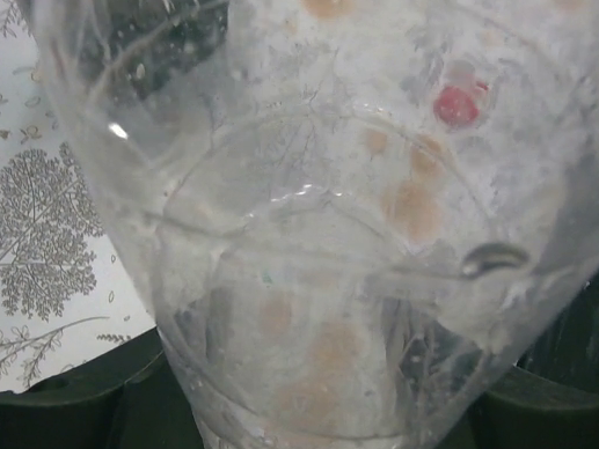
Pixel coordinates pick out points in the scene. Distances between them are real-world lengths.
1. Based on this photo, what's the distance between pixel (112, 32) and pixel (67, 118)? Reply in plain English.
Pixel (112, 32) and pixel (67, 118) sit about 5.6 cm from each other.
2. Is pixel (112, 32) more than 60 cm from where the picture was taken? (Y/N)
N
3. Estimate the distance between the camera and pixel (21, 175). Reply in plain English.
The camera sees pixel (21, 175) at a depth of 25.7 cm.
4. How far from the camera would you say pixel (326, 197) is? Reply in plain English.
By my estimate, pixel (326, 197) is 26.5 cm from the camera.
